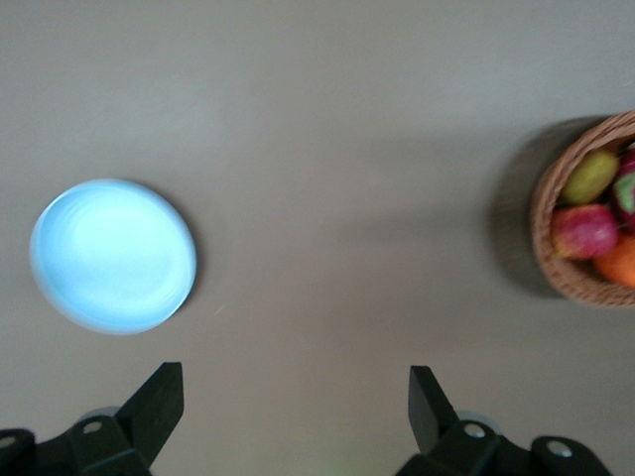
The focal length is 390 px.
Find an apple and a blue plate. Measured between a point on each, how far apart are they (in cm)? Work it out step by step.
Apple: at (585, 232), depth ≈ 44.3 cm
Blue plate: at (113, 253), depth ≈ 50.2 cm
Gap in the image plane ≈ 58.1 cm
Depth gap = 50.2 − 44.3 = 5.9 cm
Distance = √(gap in the image plane² + depth gap²) = √(58.1² + 5.9²) = 58.4 cm
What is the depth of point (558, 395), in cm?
60.2
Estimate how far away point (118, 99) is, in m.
0.455
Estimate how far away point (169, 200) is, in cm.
49.1
